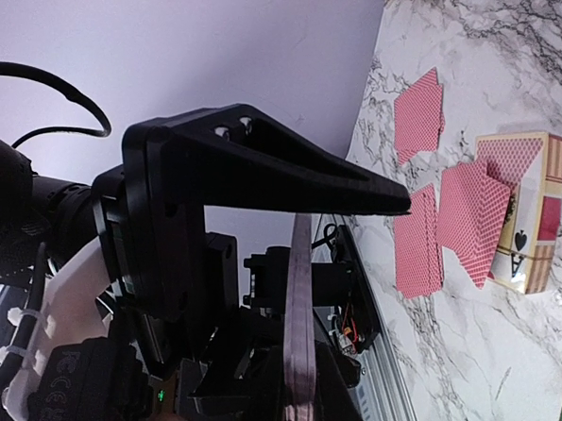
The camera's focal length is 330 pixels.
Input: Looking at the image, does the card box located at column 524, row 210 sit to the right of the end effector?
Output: Yes.
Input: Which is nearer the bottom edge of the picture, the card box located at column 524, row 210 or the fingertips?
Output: The fingertips.
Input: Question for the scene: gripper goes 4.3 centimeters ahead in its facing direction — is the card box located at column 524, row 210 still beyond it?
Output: Yes.
